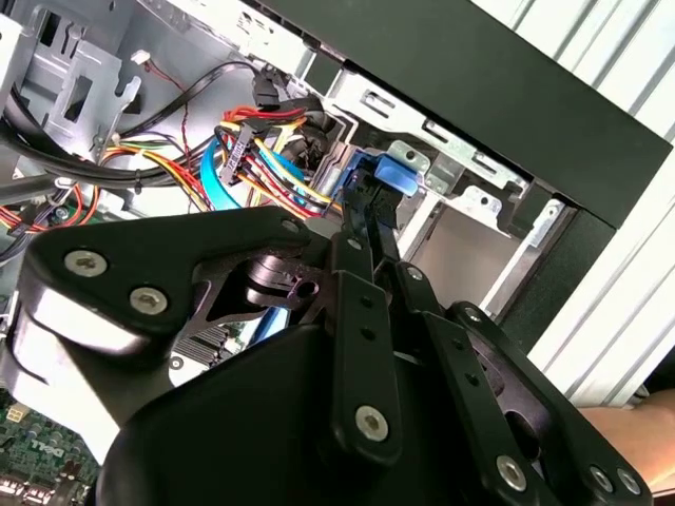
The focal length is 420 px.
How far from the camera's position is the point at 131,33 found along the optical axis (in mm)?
274

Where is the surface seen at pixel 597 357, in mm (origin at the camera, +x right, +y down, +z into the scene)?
(243, 99, 383)

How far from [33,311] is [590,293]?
0.406 m

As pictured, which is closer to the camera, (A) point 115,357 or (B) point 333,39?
(A) point 115,357

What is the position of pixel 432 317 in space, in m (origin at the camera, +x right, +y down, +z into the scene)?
(0.024, 0.016, 0.101)

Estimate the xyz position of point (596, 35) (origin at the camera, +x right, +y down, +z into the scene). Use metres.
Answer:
(0.194, -0.160, 0.307)

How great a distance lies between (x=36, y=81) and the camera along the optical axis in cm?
27.5

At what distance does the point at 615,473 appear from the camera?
0.082 metres

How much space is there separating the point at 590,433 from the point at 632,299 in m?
0.349

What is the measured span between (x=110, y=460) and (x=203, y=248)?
44 mm

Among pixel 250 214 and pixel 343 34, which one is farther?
pixel 343 34

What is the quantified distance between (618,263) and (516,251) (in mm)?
259

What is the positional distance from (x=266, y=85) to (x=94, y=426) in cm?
21.2

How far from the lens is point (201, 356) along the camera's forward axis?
12.84 inches

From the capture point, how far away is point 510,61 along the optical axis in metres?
0.140

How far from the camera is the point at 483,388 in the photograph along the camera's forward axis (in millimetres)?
83

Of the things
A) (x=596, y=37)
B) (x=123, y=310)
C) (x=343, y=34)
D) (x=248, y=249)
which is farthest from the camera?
(x=596, y=37)

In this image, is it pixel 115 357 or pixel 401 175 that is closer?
pixel 115 357

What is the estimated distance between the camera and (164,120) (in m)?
0.295

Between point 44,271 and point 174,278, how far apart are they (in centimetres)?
2.0

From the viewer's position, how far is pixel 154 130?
11.68 inches

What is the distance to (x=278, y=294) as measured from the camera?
0.116 meters

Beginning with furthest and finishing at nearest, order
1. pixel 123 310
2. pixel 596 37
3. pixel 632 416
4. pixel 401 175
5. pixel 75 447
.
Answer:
1. pixel 632 416
2. pixel 75 447
3. pixel 596 37
4. pixel 401 175
5. pixel 123 310
